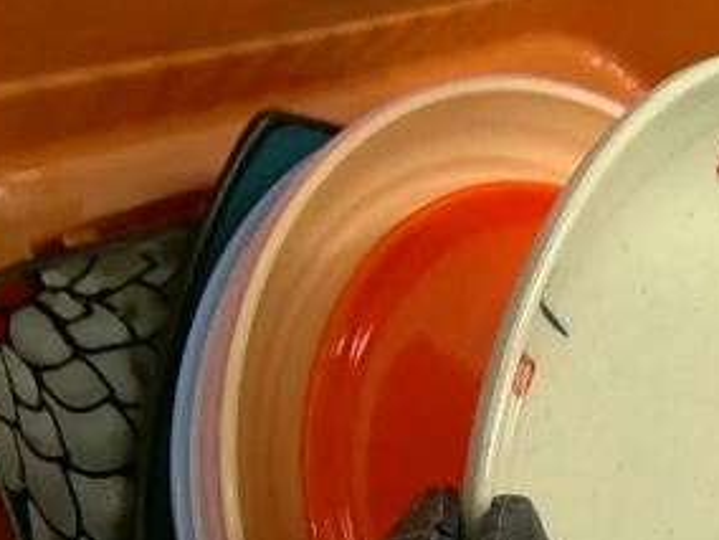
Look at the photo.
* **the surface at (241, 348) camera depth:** 8 in
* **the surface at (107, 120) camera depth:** 11 in
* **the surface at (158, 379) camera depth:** 9 in
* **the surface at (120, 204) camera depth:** 11 in
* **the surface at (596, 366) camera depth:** 7 in
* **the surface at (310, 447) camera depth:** 8 in
